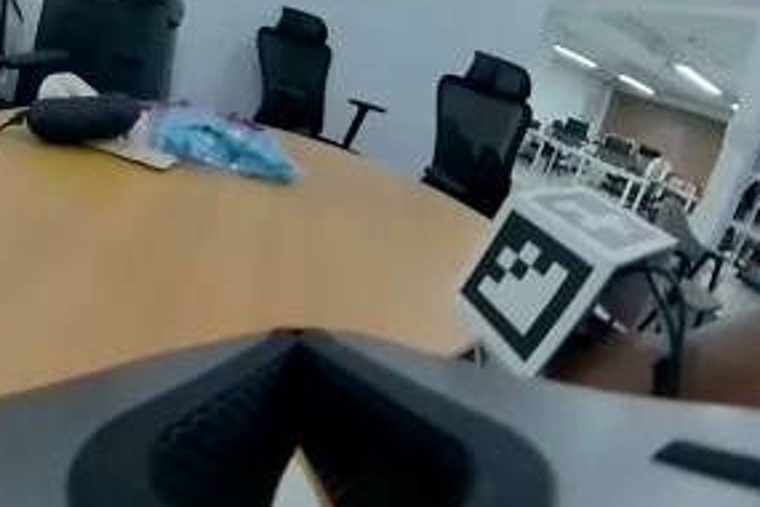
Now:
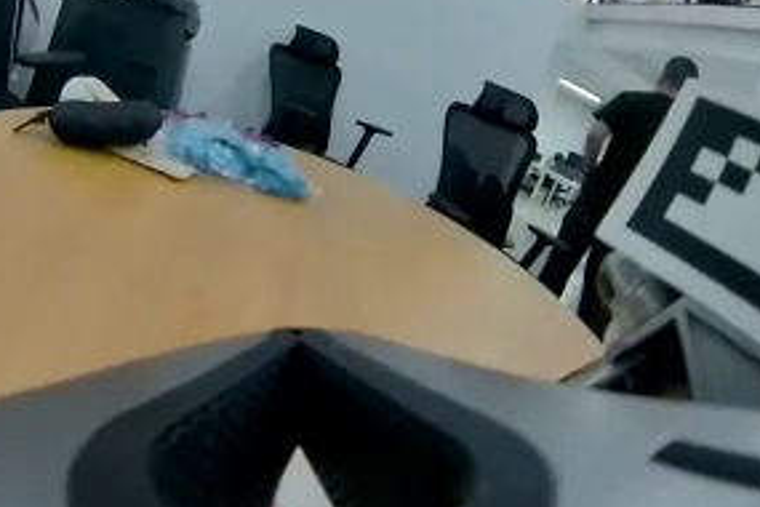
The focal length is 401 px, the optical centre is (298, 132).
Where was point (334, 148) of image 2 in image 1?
[329, 128]
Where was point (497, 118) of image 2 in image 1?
[489, 88]
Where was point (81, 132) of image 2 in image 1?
[59, 128]
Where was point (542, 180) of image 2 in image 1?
[542, 147]
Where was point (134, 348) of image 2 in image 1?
[115, 344]
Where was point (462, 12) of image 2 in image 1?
out of view
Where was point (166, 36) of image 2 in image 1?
[151, 26]
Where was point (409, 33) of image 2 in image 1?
[397, 8]
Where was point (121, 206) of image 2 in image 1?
[103, 202]
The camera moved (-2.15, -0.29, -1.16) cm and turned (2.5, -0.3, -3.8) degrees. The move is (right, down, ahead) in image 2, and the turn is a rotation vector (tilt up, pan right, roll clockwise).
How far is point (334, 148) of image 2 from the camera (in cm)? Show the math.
Match in image 1: (329, 128)
Lens distortion: small
Corrected for the turn = (329, 128) rotated by (-2.5, 0.3, 3.8) degrees = (331, 148)
Disparity in x = 331 − 334 = -3 px, too small to triangulate
Depth ≈ 244.1 cm
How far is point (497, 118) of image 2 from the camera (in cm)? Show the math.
Match in image 1: (489, 88)
Lens distortion: too large to triangulate
Depth ≈ 171.3 cm
